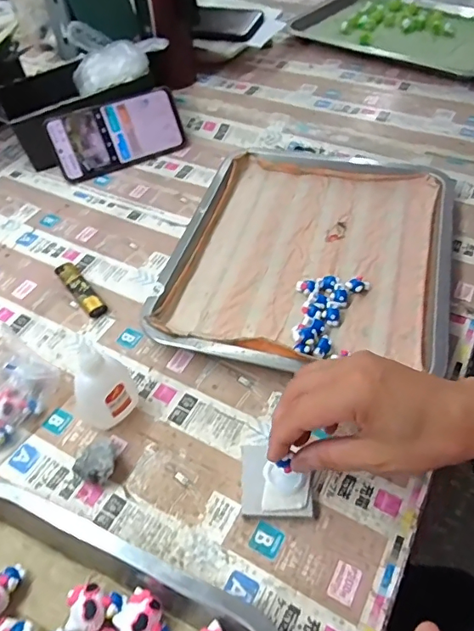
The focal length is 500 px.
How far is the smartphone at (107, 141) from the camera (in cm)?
62.5
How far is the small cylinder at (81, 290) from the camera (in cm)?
49.0
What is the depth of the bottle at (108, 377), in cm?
36.7
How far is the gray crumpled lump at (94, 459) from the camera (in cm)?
36.4
